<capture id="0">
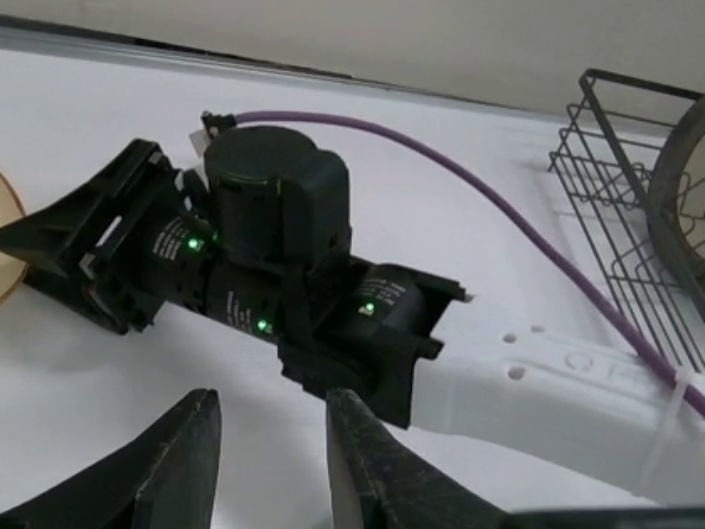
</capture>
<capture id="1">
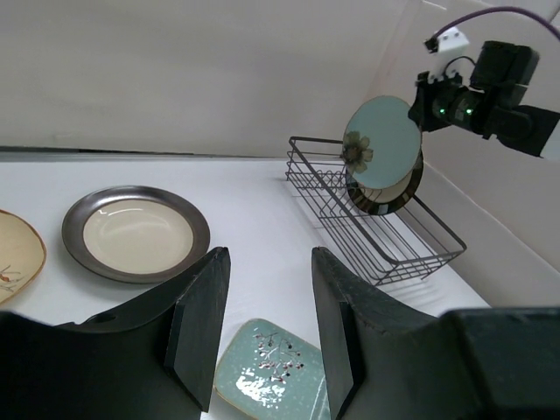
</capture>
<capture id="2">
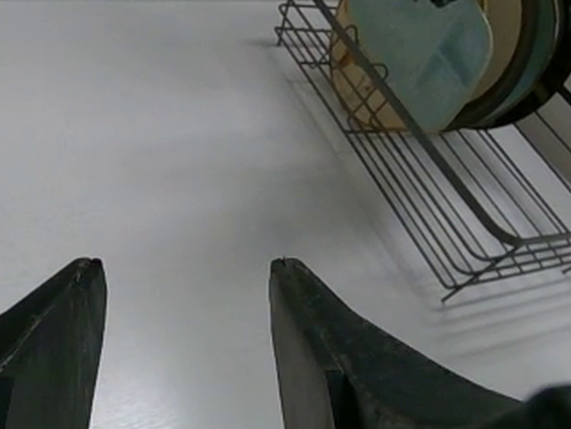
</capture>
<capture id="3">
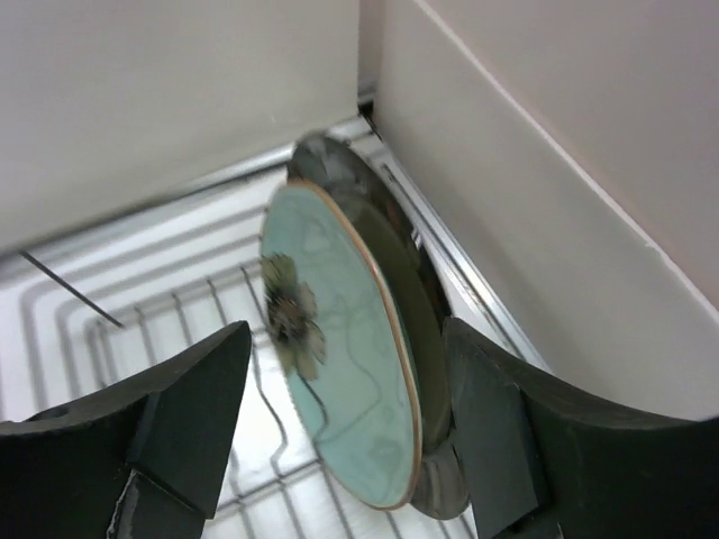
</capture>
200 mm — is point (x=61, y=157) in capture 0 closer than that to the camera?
no
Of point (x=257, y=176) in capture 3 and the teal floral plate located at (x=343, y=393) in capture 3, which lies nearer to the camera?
teal floral plate located at (x=343, y=393) in capture 3
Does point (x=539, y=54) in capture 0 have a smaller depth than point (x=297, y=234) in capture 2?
no
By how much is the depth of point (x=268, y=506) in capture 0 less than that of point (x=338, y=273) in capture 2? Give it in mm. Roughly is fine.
209
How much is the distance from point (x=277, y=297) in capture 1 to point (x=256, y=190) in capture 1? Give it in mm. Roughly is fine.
301
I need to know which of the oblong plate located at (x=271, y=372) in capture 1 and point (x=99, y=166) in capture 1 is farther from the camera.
point (x=99, y=166) in capture 1
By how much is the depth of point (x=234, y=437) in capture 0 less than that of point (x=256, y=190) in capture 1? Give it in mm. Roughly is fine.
373
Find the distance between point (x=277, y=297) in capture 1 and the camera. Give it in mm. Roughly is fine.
575
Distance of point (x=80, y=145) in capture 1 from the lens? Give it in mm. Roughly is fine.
692
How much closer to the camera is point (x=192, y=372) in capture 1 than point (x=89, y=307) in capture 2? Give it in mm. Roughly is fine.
41
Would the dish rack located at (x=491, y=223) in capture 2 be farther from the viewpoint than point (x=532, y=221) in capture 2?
no
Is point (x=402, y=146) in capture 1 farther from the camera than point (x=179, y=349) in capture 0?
yes
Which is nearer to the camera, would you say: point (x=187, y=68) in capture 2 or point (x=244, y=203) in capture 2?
point (x=244, y=203) in capture 2
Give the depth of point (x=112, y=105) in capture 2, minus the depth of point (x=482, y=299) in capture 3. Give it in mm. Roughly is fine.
209
